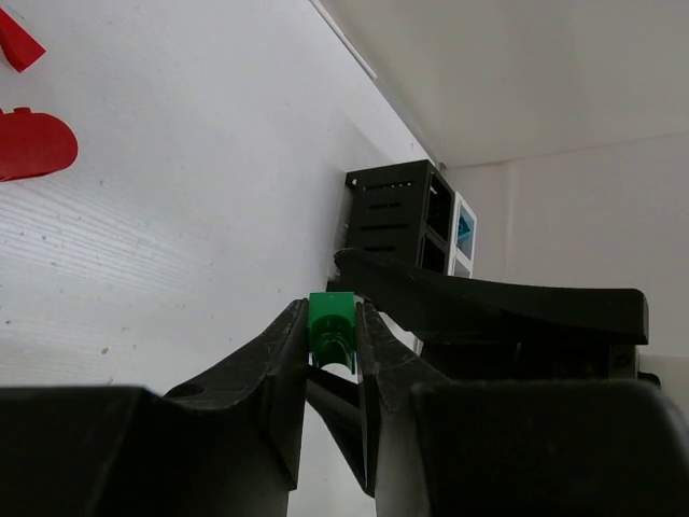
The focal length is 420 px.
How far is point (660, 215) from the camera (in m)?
0.73
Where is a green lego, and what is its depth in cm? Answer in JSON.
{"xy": [331, 309], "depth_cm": 14.5}
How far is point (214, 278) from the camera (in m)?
0.43
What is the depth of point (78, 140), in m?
0.32
